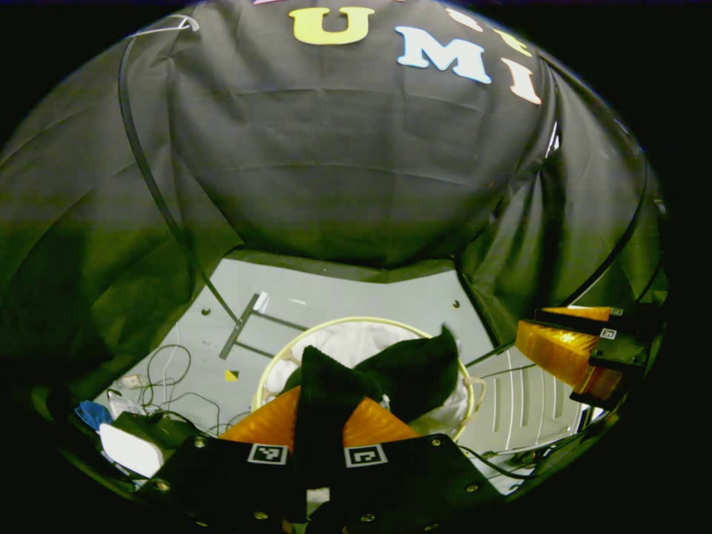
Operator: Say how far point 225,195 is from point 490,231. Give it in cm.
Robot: About 136.0 cm
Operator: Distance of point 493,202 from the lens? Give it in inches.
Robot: About 40.7 in
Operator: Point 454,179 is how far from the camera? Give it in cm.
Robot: About 91.3 cm
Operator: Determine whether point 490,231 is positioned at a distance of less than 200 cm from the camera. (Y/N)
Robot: Y
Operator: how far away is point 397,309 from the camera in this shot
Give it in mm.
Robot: About 1128 mm
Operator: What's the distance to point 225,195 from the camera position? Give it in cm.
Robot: About 89.5 cm
